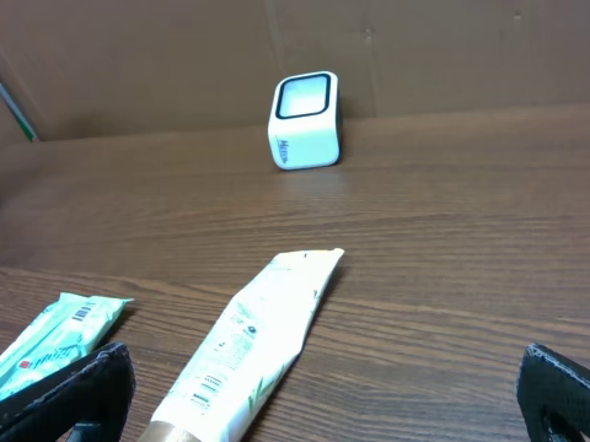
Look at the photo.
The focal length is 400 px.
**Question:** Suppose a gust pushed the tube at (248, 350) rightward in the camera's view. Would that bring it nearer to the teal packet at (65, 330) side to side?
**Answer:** no

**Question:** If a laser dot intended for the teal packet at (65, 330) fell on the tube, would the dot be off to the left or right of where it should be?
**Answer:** right

